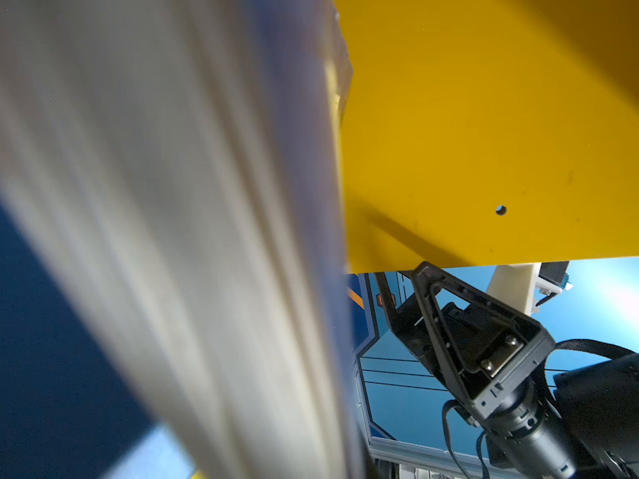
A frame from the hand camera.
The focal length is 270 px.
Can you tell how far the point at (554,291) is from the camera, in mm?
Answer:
Approximately 225 millimetres.
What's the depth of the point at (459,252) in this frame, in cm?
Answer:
Approximately 19.9 centimetres.
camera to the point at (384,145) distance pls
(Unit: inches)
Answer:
Approximately 7.7 inches.
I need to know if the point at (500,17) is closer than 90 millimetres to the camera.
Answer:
No.
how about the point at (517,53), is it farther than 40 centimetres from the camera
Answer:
No.
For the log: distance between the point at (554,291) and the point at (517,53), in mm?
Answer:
Approximately 176 millimetres.
